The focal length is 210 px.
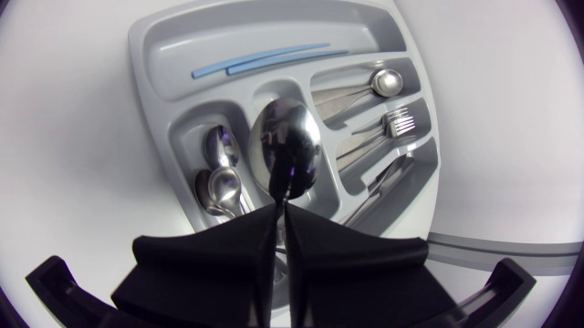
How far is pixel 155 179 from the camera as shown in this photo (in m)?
0.14

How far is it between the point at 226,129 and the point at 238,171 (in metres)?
0.04

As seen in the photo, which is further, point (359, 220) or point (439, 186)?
point (439, 186)

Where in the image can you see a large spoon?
(287, 150)

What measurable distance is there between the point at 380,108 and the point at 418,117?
9.7 cm

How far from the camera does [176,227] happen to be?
0.496ft

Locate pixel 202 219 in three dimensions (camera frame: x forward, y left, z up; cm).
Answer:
(13.5, 5.8, -4.7)

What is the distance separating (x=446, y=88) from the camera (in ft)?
1.35

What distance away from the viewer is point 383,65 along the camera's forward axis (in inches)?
10.01

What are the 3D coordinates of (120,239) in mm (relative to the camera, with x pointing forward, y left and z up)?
(124, 138, -73)

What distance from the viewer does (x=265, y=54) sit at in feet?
0.63

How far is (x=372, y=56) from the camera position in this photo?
20.4 cm

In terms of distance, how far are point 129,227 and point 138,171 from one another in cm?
4.9

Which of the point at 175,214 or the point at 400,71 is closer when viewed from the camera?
the point at 175,214

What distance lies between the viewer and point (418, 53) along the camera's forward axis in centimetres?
40.7

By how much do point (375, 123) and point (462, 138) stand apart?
1.324 feet

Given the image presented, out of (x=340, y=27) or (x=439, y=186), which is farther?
(x=439, y=186)

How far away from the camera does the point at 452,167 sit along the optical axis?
48.1 centimetres
